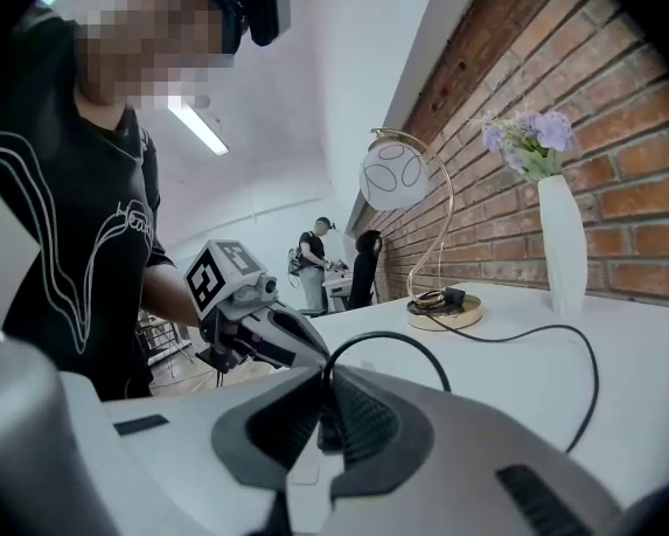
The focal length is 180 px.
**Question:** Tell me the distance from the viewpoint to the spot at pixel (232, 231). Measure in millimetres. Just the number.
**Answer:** 2945

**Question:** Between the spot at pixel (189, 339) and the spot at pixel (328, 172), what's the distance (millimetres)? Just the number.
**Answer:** 4304

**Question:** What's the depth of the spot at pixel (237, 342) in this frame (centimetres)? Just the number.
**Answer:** 18.0

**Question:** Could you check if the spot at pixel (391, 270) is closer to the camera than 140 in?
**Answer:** yes

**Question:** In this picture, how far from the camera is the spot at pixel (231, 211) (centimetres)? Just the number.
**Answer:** 293.6

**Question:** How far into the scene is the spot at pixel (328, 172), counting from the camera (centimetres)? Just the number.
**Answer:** 290.6

